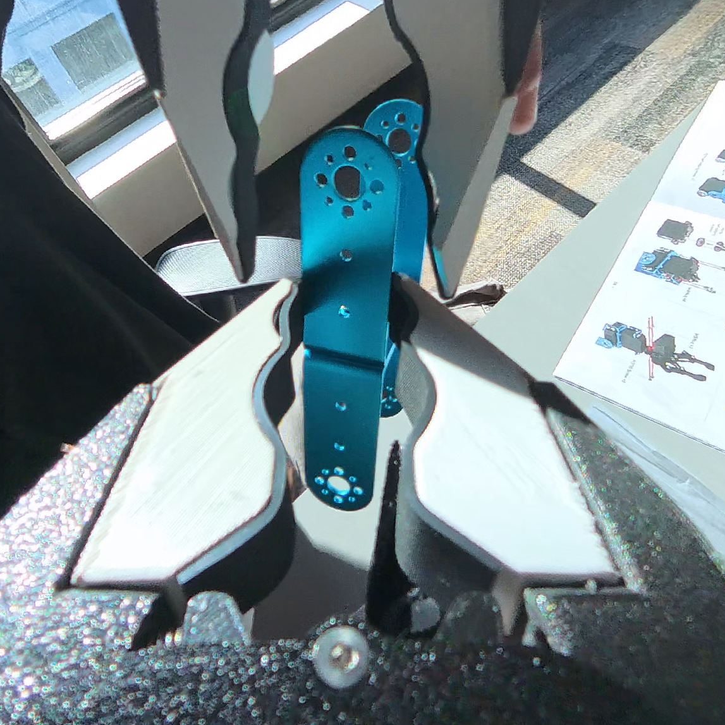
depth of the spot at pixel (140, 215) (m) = 1.516
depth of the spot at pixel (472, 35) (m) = 0.113
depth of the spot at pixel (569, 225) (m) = 1.455
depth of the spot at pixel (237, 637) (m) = 0.058
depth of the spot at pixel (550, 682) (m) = 0.052
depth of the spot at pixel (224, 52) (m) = 0.123
